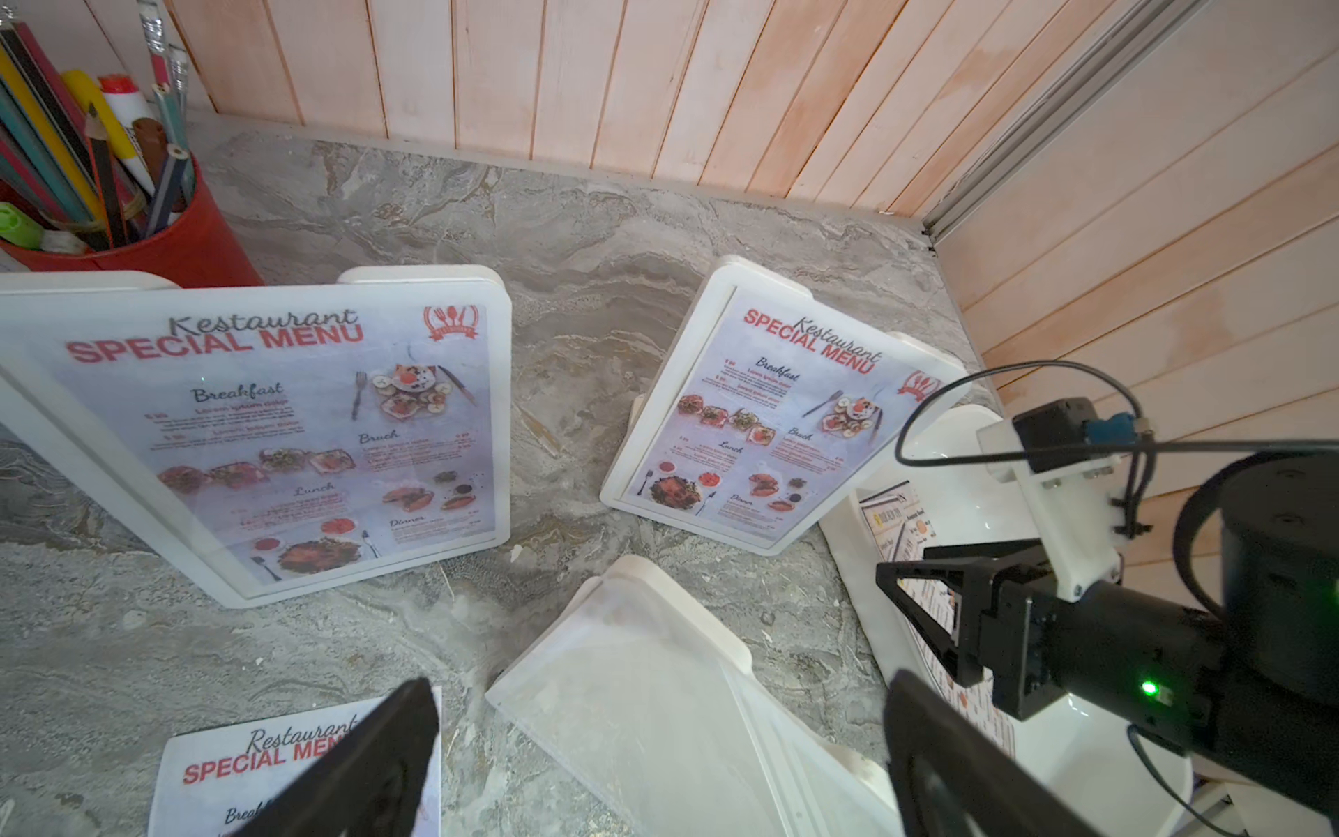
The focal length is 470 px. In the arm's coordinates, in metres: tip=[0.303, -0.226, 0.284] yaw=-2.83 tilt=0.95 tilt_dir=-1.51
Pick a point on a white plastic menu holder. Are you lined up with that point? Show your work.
White plastic menu holder: at (286, 428)
Where the gripper would land if it went straight down: (554, 678)
Error right in the picture ≈ -0.125 m
Error up in the picture ≈ 0.092 m
Picture right, in the arm's axes = (cos(yaw), sin(yaw)) = (cos(-2.83), sin(-2.83)) = (-0.952, -0.307)
Picture up, in the arm's axes = (-sin(yaw), cos(yaw)) = (0.307, -0.952)
Move = error right · picture right + error up · picture up = -0.125 · (-0.952, -0.307) + 0.092 · (0.307, -0.952) = (0.147, -0.049) m
New position = tip + move = (0.303, -0.226) + (0.147, -0.049) = (0.450, -0.275) m
Length of the move = √(0.147² + (-0.049)²) = 0.155 m
Lined up (within 0.02 m)? 0.155 ≥ 0.02, so no
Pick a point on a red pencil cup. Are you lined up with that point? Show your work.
Red pencil cup: at (192, 254)
Where the gripper would land if it went straight down: (554, 678)
Error right in the picture ≈ -0.215 m
Error up in the picture ≈ 0.201 m
Picture right, in the arm's axes = (cos(yaw), sin(yaw)) = (cos(-2.83), sin(-2.83)) = (-0.952, -0.307)
Picture up, in the arm's axes = (-sin(yaw), cos(yaw)) = (0.307, -0.952)
Move = error right · picture right + error up · picture up = -0.215 · (-0.952, -0.307) + 0.201 · (0.307, -0.952) = (0.266, -0.125) m
New position = tip + move = (0.303, -0.226) + (0.266, -0.125) = (0.569, -0.351) m
Length of the move = √(0.266² + (-0.125)²) = 0.294 m
Lined up (within 0.02 m)? 0.294 ≥ 0.02, so no
